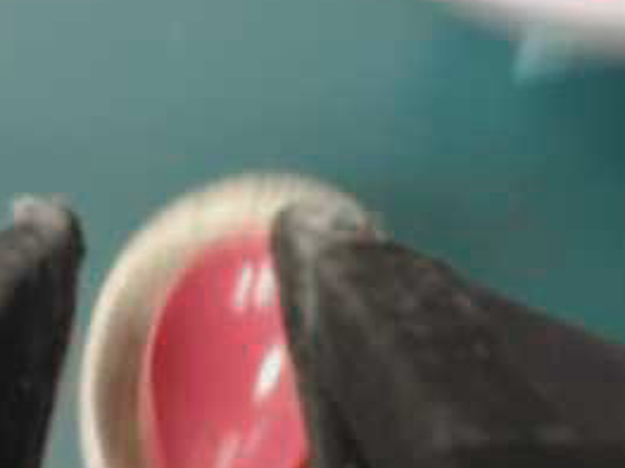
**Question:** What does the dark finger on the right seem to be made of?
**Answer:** Rubber or plastic

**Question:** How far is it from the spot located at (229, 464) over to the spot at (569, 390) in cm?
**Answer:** Estimated: 18.5cm.

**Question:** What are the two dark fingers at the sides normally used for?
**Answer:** They are used to grip and pick things up.

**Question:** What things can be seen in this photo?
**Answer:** There are two dark gripper fingers, a rounded cream-rimmed object with a glossy pink inside, part of a blurry pale pinkish object at the top right, and a teal background.

